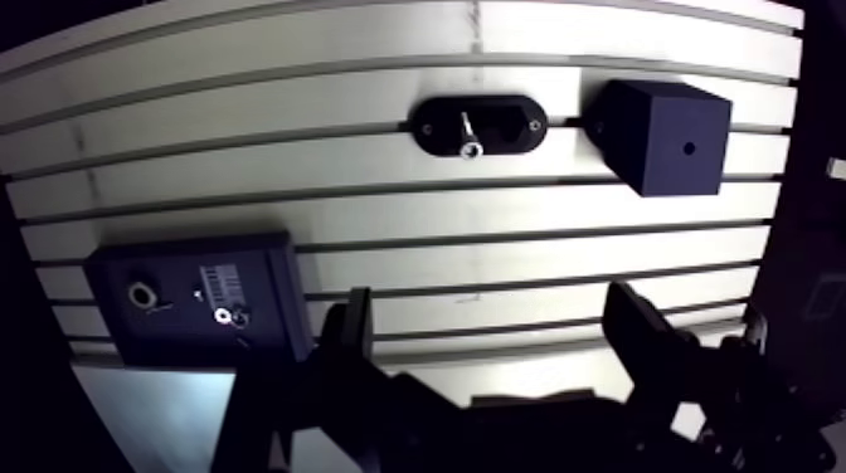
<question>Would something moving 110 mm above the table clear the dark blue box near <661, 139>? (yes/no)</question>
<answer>Yes.</answer>
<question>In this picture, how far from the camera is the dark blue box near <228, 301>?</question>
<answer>About 425 mm.</answer>
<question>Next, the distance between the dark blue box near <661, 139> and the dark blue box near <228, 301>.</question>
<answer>About 386 mm.</answer>
